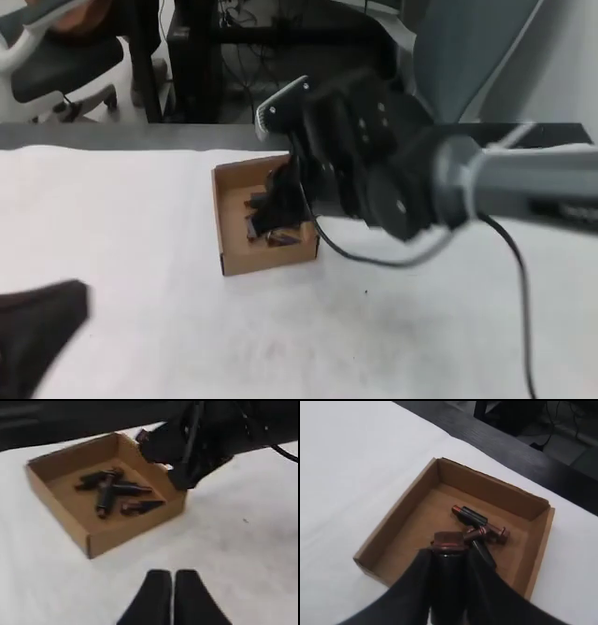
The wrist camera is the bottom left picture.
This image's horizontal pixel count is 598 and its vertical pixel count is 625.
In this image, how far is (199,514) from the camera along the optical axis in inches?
21.09

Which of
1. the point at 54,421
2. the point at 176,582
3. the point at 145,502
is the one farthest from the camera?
the point at 54,421

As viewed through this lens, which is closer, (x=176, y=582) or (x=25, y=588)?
(x=176, y=582)

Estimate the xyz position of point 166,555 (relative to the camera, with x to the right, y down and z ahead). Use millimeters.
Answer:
(21, 50, 481)

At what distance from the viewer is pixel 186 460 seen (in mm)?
337

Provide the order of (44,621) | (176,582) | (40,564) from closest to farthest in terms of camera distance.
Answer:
(176,582) < (44,621) < (40,564)

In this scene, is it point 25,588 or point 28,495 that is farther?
point 28,495

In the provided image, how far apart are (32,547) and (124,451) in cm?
20.1

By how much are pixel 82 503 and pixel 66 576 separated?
0.383ft

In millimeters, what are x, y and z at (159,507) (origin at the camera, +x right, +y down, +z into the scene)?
(13, -7, 488)

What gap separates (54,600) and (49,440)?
0.29 m

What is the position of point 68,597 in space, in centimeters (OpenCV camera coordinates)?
(-8.4, 8.8, 42.9)

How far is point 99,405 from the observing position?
4.282ft

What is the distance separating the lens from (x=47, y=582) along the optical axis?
44.0 cm

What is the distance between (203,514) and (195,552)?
0.07m

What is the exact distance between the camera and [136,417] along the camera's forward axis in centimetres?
70.3

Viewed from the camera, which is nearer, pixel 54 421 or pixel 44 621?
pixel 44 621

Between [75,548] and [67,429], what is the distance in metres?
0.26

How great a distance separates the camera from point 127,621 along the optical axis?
0.09m

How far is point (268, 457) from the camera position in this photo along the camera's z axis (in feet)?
2.13

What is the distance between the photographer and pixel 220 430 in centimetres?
34.5

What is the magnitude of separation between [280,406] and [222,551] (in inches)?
8.73

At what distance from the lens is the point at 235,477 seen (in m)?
0.60
